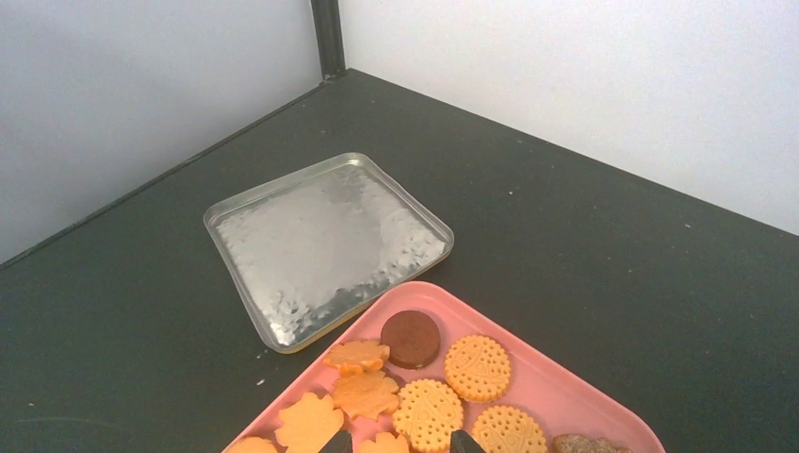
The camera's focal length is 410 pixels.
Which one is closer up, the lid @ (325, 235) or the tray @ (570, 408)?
The tray is in front.
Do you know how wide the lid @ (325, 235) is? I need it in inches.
Roughly 7.3 inches.
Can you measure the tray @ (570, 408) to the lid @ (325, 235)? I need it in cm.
The distance is about 24.6 centimeters.
